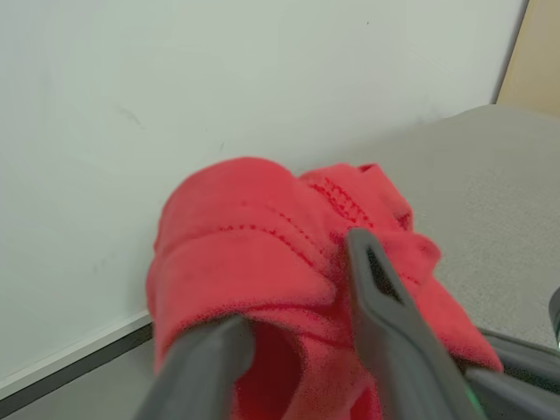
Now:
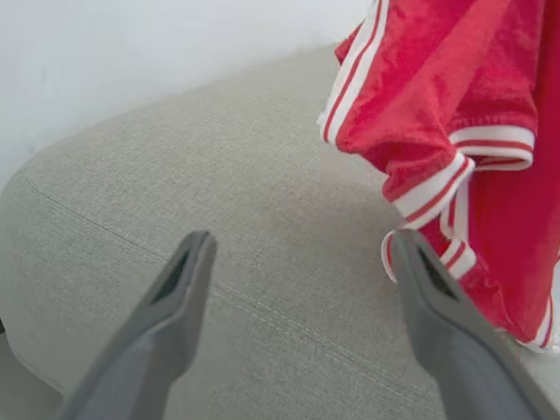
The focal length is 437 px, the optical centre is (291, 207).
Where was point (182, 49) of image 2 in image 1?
[324, 134]
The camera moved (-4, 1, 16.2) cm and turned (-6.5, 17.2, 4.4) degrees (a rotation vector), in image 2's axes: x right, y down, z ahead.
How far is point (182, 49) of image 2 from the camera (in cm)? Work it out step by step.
Match in image 1: (324, 134)
Lens distortion: small
Without the rotation = (324, 134) rotated by (6.5, -17.2, -4.4) degrees = (182, 82)
Shift in y = 82 − 49 = 33 px
Pixels from centre = 82 − 207 = -125 px
Depth = (focal length × move down − pixels from centre × move ahead) ÷ shift = (437 × 1 − (-125) × 16.2) ÷ 33 = (437 − (-2025)) ÷ 33 = 2462 ÷ 33 = 74.6 cm
